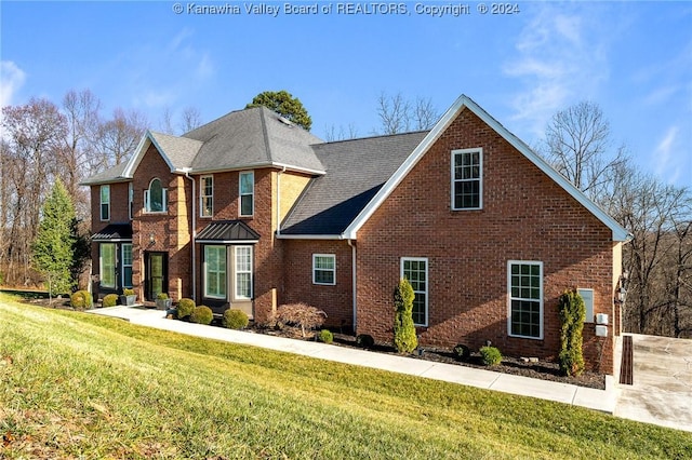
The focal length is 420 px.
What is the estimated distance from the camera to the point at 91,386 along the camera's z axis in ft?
15.4

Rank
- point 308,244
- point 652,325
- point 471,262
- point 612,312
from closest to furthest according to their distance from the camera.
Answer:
point 612,312 < point 471,262 < point 308,244 < point 652,325

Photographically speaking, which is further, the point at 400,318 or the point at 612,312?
the point at 400,318

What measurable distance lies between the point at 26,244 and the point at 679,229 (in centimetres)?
4910

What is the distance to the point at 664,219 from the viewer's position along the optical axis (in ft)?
81.4

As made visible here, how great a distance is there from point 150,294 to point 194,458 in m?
18.2

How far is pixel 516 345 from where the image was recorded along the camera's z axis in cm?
1119

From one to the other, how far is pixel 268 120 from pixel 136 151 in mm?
6410

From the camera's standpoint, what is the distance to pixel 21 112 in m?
36.5

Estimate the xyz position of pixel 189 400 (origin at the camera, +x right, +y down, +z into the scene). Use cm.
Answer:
(-191, 208, 513)

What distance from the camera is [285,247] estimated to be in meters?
16.8

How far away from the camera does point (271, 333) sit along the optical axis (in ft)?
48.4

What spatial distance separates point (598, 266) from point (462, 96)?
18.8 ft

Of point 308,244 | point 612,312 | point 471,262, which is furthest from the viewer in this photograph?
point 308,244

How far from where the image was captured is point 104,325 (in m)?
15.1

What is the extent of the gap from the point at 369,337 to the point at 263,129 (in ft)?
35.7

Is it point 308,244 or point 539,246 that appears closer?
point 539,246

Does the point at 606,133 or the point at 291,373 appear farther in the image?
the point at 606,133

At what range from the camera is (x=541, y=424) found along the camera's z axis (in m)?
7.51

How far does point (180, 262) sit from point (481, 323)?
517 inches

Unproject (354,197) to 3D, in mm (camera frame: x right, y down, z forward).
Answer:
(319, -1299, 16562)

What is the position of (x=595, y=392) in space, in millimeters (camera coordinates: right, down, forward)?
(5382, 3514, 9078)

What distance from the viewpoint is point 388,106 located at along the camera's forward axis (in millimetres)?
36844
